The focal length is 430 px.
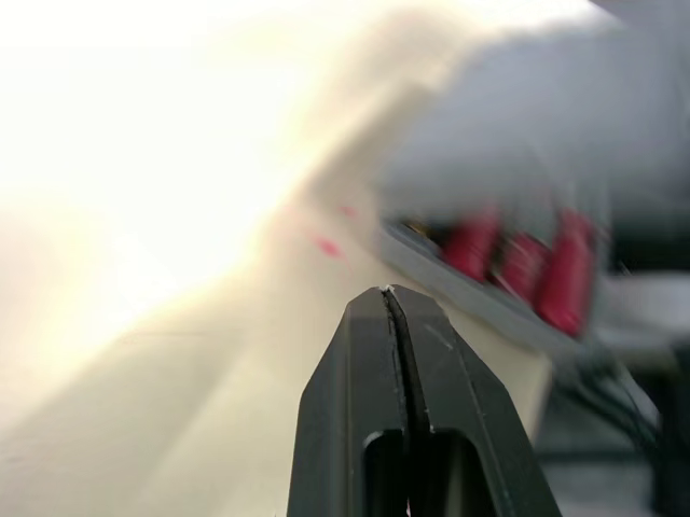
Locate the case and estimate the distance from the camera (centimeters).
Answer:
(507, 248), 19.1 centimeters

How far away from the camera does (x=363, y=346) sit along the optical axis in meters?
0.068

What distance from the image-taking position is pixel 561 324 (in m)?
0.177

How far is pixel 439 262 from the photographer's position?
0.601 feet

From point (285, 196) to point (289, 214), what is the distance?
11mm

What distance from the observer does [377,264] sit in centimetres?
19.1

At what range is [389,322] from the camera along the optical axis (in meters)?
0.074

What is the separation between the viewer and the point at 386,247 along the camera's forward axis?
192mm

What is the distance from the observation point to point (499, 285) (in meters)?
0.182

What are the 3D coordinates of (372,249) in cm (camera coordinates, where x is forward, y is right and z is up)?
(19.4, 1.1, 0.5)

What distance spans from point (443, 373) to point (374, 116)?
0.205 m

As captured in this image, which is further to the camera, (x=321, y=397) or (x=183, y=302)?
(x=183, y=302)

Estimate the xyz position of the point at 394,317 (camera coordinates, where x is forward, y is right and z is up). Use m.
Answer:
(0.077, 0.008, -0.010)

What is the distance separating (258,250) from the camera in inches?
7.14

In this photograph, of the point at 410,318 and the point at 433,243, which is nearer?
the point at 410,318

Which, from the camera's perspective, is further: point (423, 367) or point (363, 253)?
point (363, 253)

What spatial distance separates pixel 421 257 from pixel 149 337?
0.112 meters
